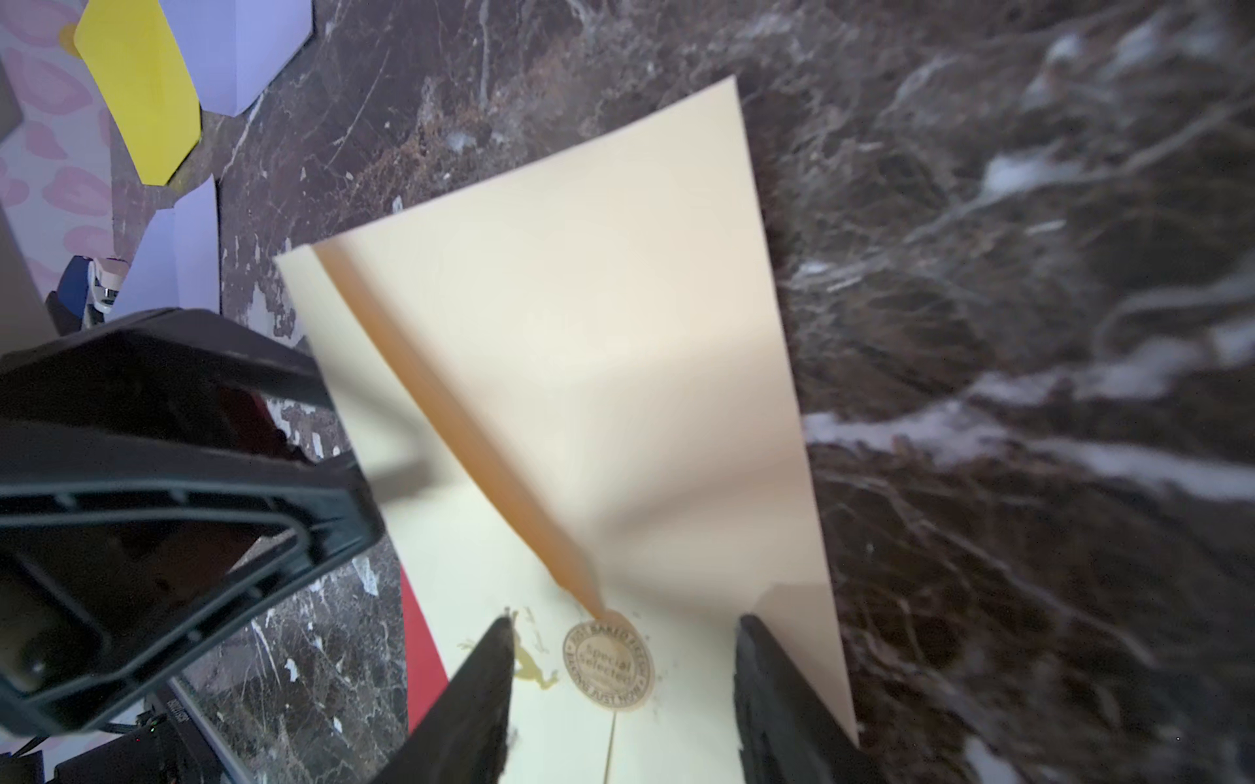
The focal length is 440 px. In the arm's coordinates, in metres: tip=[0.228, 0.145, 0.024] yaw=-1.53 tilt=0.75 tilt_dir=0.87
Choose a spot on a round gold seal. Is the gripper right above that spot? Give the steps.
Round gold seal: pixel (607, 660)
Spot straight below the gripper: (625, 643)
Error right in the image ≈ -0.013 m
Error up in the image ≈ -0.012 m
Image right, in the arm's axes = (cos(yaw), sin(yaw)) = (cos(-1.53), sin(-1.53)) = (0.041, -0.999)
Image up, in the arm's axes = (-sin(yaw), cos(yaw)) = (0.999, 0.041)
Move = error right × image right + error up × image up = -0.013 × (0.041, -0.999) + (-0.012) × (0.999, 0.041) = (-0.013, 0.012) m
New position = tip + move = (0.228, 0.145) + (-0.013, 0.012) = (0.215, 0.157) m
Length of the move = √((-0.013)² + 0.012²) = 0.018 m
Lined up (within 0.02 m)? 0.018 < 0.02, so yes
